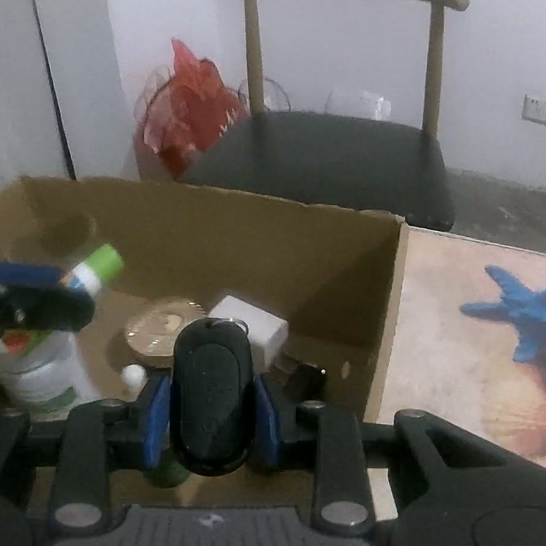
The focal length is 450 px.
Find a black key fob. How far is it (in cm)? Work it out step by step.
Position in the image: (214, 396)
Opposite edges: (211, 476), (215, 318)
Size in pixels = √((215 - 211)² + (476 - 318)²) = 158 px
Real size ≈ 4.5 cm
Depth = focal length × real size / size in pixels = 450 × 4.5 / 158 = 12.8 cm
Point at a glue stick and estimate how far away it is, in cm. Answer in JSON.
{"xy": [98, 267], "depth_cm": 19.7}
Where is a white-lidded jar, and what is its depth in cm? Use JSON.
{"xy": [40, 371], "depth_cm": 21.5}
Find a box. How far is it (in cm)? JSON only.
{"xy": [339, 225], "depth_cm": 25.9}
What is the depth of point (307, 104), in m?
1.513
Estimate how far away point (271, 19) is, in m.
1.350
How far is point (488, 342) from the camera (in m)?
0.299
